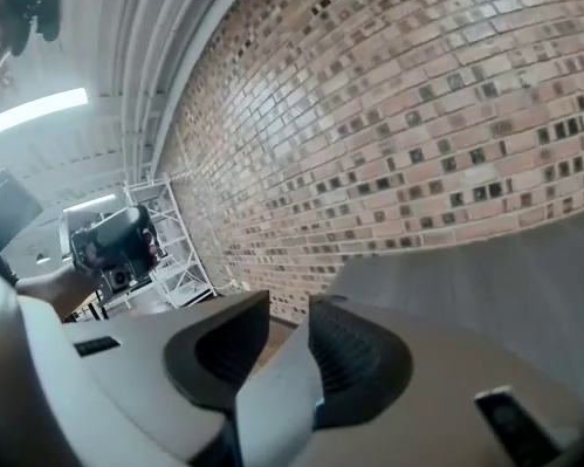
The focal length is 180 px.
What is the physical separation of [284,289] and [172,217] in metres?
2.208

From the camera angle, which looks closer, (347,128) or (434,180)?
(434,180)

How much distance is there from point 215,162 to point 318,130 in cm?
93.3

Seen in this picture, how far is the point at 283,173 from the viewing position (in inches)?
34.53

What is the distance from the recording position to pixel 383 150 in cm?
54.9

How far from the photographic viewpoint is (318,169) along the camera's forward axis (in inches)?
29.27

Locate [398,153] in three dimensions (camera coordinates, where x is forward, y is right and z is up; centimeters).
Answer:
(52.3, 38.0, 26.9)

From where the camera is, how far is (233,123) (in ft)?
3.118

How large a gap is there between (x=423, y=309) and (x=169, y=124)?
261.7 cm

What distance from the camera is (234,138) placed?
3.272 feet

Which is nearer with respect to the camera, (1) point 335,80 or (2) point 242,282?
(1) point 335,80

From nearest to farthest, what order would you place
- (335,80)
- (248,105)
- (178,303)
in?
(335,80), (248,105), (178,303)

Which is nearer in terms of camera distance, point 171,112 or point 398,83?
point 398,83

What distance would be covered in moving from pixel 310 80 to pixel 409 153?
19.80 inches

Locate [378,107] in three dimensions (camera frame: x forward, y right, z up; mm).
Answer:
(483, 313, 434)

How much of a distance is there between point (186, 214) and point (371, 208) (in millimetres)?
2303

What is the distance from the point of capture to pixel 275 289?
1.399m

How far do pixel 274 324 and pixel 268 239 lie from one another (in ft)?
2.997

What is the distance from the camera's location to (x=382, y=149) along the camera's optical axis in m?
0.549

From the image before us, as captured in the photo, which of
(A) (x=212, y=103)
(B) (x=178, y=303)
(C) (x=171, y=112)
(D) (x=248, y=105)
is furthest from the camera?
(B) (x=178, y=303)

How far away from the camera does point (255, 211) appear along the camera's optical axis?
115.5cm

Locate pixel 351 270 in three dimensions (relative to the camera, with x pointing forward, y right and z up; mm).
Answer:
(610, 210, -136)

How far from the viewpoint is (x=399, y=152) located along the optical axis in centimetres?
51.9
